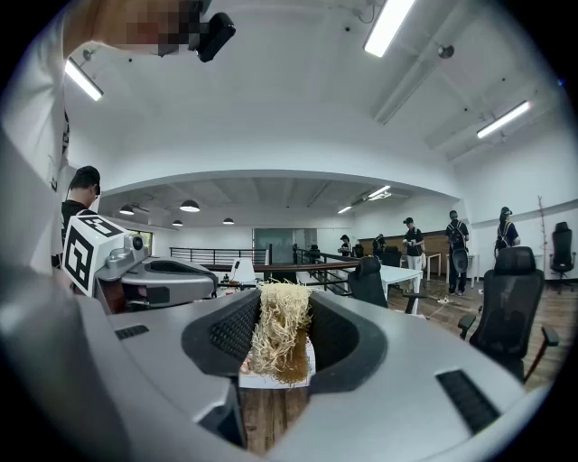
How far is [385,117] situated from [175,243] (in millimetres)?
9004

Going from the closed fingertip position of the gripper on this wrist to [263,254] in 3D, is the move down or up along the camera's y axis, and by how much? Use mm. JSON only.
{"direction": "down", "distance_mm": 1350}

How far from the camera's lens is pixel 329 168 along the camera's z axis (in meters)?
1.661

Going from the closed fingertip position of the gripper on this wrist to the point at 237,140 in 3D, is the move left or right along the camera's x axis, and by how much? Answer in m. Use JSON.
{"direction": "left", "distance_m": 0.649}

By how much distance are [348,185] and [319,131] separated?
3392 mm

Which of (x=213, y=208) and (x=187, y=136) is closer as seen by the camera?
(x=187, y=136)

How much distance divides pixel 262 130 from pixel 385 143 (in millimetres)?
2046

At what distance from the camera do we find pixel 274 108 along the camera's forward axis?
5.516 ft

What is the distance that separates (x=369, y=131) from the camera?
182.5 cm

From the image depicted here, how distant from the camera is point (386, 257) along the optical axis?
3.195 m

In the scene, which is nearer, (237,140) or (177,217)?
(237,140)

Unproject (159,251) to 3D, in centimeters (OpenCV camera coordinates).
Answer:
(-666.6, 129.7, 560.8)

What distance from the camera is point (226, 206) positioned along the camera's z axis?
241.02 inches

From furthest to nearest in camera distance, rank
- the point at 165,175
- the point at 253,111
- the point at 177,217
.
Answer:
the point at 177,217 → the point at 253,111 → the point at 165,175

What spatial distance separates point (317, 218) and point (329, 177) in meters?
4.676

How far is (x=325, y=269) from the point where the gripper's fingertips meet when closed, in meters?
1.581

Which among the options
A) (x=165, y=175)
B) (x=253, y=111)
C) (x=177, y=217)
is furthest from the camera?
(x=177, y=217)

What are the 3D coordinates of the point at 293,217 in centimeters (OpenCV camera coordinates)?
(31.8, -45.1, 626.6)

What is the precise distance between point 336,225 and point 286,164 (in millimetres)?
5446

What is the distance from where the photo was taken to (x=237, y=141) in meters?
1.594

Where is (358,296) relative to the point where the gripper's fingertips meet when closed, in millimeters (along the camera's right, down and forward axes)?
(611, 533, 891)

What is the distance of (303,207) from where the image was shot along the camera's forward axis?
6.327 meters

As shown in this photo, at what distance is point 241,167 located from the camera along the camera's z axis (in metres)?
1.565

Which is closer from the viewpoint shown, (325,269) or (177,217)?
(325,269)

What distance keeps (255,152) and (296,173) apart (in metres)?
0.598

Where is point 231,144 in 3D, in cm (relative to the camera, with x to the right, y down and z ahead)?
(-72.1, -108.7, 158.4)

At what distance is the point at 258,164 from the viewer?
5.204 feet
